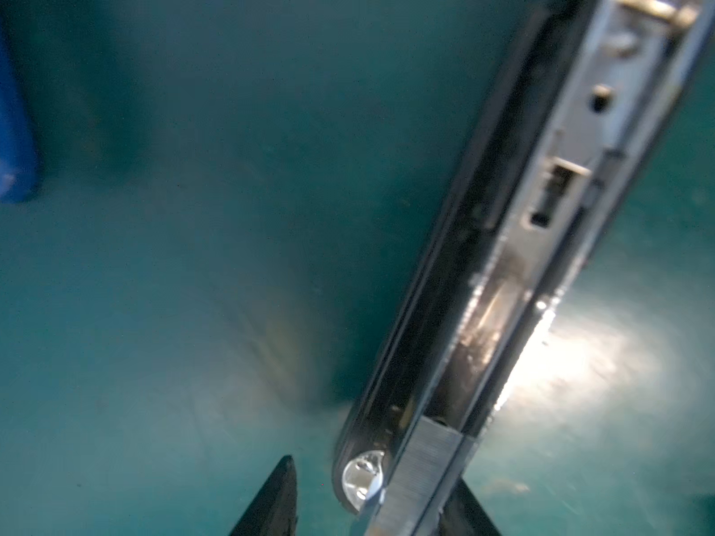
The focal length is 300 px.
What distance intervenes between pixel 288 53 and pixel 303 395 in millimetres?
104

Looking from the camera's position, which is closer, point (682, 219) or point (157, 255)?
point (682, 219)

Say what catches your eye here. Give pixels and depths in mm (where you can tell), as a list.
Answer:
- stapler (541, 232)
- short silvery staple strip (424, 459): 66 mm

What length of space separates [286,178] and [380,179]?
0.096ft

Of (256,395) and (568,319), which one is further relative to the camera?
(256,395)

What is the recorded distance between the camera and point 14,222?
119mm

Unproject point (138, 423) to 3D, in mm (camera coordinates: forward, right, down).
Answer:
(131, -97, 65)

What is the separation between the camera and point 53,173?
110 mm

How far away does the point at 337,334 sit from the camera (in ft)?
0.338

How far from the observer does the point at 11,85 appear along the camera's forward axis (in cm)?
10.2

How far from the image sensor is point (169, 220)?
4.17 inches

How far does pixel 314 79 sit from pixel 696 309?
0.122 m

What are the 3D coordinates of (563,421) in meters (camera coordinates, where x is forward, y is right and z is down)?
(0.094, 0.068, 0.047)

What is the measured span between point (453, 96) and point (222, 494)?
6.70 inches

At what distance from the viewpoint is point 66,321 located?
125 millimetres

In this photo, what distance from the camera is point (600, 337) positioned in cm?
8.7

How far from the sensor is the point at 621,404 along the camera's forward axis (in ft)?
0.295
